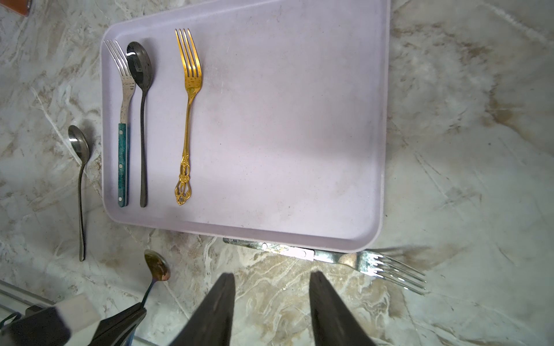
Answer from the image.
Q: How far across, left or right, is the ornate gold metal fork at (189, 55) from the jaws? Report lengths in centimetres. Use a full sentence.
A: The lateral shift required before the jaws line up with the ornate gold metal fork at (189, 55) is 10.8 centimetres to the left.
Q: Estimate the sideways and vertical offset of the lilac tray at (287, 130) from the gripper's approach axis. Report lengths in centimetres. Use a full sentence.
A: To center the lilac tray at (287, 130) on the tool axis, the gripper moves 1.5 centimetres to the right and 2.7 centimetres up.
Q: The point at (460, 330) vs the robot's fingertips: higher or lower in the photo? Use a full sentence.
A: The point at (460, 330) is lower in the photo.
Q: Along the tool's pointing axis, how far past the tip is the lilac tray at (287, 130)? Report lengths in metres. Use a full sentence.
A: The approach-axis offset between the TCP and the lilac tray at (287, 130) is 0.160 metres.
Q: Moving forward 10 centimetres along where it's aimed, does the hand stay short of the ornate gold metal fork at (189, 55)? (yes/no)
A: Yes
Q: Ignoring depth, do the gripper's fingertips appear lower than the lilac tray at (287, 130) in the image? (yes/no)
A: Yes.
